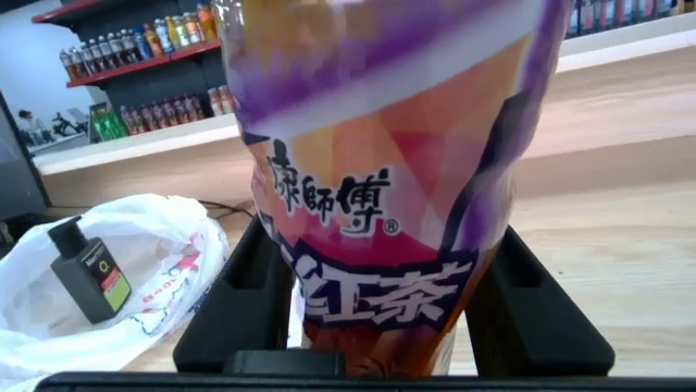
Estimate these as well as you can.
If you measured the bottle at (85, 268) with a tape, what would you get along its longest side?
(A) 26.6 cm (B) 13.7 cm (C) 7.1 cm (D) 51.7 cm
(B) 13.7 cm
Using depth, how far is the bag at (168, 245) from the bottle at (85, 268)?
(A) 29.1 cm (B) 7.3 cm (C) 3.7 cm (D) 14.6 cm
(D) 14.6 cm
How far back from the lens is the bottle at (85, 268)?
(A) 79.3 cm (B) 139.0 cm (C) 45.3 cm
(C) 45.3 cm
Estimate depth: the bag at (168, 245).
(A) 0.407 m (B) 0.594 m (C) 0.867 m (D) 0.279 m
(B) 0.594 m
